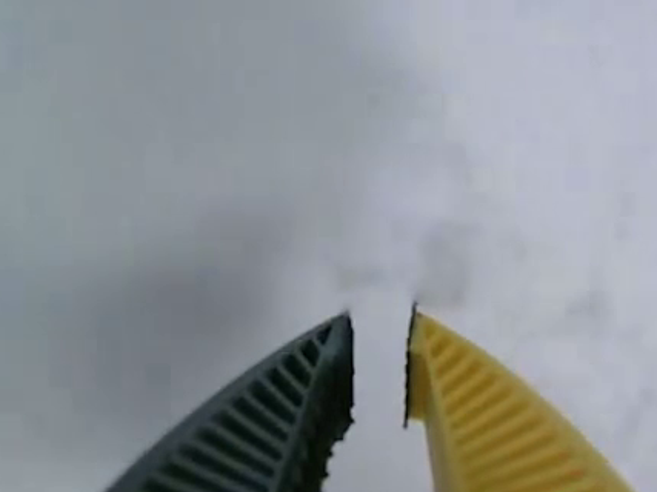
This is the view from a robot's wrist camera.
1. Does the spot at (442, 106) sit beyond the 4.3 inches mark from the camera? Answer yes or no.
yes
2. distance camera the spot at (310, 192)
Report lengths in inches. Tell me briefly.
Close to 6.4 inches.
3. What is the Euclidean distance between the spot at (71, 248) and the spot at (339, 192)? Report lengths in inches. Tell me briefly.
Roughly 2.7 inches in a straight line.
